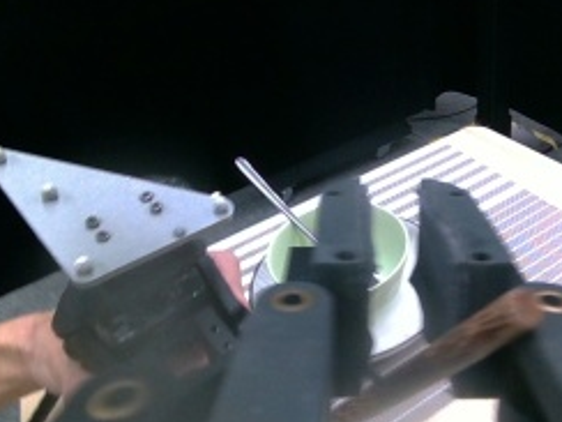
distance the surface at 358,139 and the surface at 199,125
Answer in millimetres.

561 mm

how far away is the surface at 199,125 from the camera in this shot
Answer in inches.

55.5 in

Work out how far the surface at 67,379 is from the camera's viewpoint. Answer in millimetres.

216 mm

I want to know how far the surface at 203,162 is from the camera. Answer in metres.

1.474 m

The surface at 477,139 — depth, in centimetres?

63.2 cm

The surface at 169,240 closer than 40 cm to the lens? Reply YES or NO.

YES

